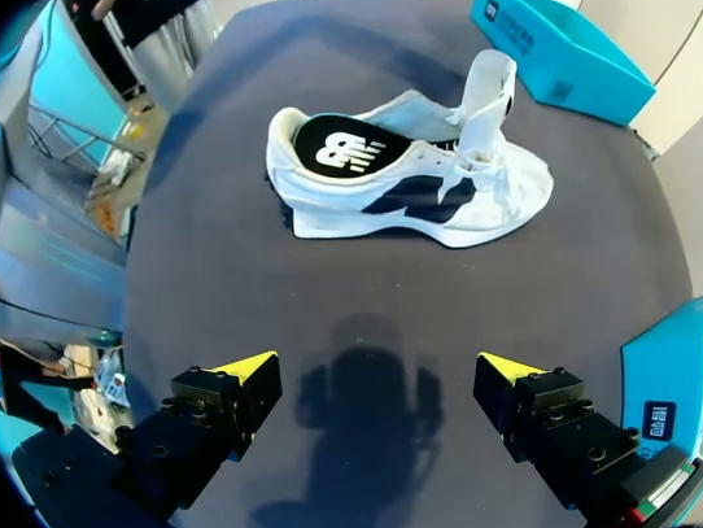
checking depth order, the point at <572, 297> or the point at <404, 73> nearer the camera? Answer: the point at <572, 297>
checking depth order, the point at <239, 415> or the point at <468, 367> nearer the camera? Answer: the point at <239, 415>
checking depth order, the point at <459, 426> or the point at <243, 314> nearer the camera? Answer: the point at <459, 426>
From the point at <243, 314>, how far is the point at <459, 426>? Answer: 240 millimeters
